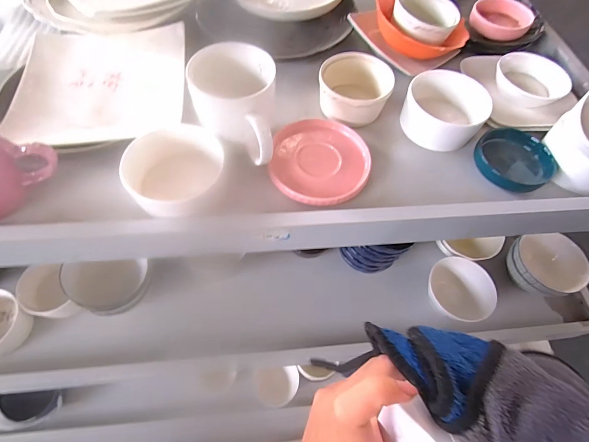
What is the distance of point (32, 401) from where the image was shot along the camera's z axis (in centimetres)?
74.0

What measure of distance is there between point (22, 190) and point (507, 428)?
0.453m

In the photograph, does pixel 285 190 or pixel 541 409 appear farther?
pixel 285 190

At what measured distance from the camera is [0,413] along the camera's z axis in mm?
722

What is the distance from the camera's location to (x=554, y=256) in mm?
631

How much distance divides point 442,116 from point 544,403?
379mm

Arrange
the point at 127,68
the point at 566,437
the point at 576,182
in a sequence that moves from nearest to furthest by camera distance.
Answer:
1. the point at 566,437
2. the point at 576,182
3. the point at 127,68

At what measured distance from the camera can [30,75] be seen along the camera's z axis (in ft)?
1.386

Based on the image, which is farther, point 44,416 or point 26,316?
point 44,416

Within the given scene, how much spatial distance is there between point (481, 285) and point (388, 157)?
0.339 metres

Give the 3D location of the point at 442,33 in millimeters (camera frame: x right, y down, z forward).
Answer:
(213, -270, 474)

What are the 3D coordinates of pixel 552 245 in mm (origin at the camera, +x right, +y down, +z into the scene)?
(481, 45, 627)

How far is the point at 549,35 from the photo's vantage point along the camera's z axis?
54.7cm

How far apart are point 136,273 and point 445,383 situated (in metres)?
0.516

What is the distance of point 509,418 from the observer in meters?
0.174

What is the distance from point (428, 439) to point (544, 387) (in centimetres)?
6.9

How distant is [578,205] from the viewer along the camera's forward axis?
1.236ft

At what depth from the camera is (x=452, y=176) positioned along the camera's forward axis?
42.9 centimetres

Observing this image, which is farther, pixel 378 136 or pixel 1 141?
pixel 378 136

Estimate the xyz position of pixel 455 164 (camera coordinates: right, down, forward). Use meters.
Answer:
(0.211, -0.074, 0.437)

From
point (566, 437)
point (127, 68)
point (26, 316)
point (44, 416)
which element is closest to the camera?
point (566, 437)

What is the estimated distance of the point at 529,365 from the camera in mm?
197
